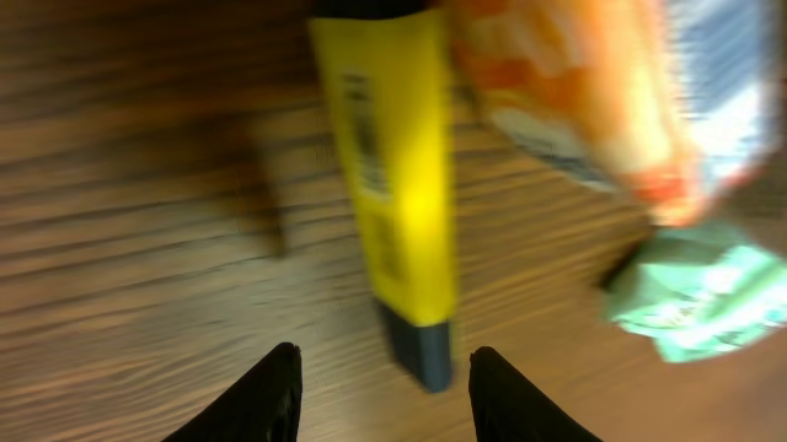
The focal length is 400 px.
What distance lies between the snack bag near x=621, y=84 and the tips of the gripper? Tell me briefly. About 2.9in from the snack bag near x=621, y=84.
